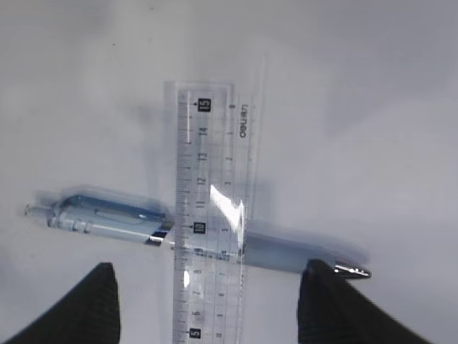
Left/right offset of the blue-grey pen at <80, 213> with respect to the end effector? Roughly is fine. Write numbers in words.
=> left five centimetres
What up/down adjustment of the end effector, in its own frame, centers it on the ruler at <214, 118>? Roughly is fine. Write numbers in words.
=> up three centimetres
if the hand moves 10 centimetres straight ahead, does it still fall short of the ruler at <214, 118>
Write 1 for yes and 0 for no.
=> 0
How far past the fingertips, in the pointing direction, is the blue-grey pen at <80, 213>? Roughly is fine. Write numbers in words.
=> six centimetres
